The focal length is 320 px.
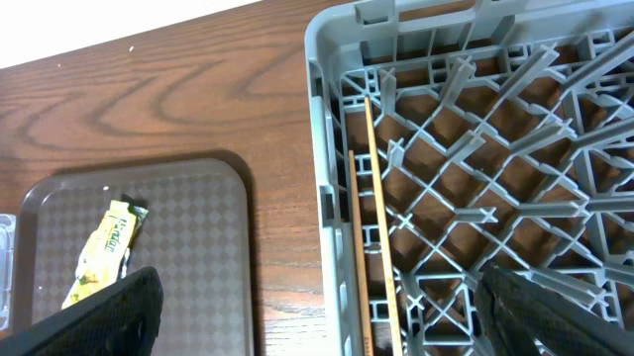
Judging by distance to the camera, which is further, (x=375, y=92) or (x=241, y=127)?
(x=241, y=127)

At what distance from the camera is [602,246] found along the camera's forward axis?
255 mm

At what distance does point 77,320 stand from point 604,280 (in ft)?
1.11

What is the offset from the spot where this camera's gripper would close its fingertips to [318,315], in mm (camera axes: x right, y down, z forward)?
(5, 102, 218)

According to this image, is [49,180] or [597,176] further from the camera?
[49,180]

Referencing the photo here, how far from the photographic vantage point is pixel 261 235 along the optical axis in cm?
33.6

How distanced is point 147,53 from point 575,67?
1.498 ft

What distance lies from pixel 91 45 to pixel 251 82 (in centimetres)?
23.9

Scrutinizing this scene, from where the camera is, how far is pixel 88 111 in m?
0.41

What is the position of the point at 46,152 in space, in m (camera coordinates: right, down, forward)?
(-0.347, -0.031, 0.412)

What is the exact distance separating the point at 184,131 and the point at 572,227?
39.3cm

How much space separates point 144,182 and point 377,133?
0.887ft

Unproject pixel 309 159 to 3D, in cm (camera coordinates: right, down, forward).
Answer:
(-0.5, -1.8, 33.6)

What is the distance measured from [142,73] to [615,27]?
1.590 ft

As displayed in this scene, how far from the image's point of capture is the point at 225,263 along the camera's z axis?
0.34 m

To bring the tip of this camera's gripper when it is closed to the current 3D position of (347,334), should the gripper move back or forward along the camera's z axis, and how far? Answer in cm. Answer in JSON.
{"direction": "forward", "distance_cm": 13.3}

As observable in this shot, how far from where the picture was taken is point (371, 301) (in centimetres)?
28.7

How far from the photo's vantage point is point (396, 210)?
306 mm

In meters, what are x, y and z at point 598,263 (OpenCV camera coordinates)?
(0.228, 0.070, 0.254)

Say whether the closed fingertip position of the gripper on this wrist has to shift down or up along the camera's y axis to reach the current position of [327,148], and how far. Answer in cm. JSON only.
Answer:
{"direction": "up", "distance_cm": 5.5}

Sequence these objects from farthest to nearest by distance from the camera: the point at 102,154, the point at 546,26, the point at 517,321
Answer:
the point at 102,154 > the point at 546,26 > the point at 517,321

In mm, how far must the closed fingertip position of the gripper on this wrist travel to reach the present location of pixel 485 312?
50

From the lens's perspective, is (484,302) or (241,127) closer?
(484,302)

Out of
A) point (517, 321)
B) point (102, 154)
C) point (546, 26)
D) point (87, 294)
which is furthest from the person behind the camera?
point (102, 154)

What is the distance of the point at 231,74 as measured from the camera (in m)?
0.37

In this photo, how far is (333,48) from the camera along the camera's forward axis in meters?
0.27

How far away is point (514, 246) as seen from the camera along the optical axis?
0.918 ft
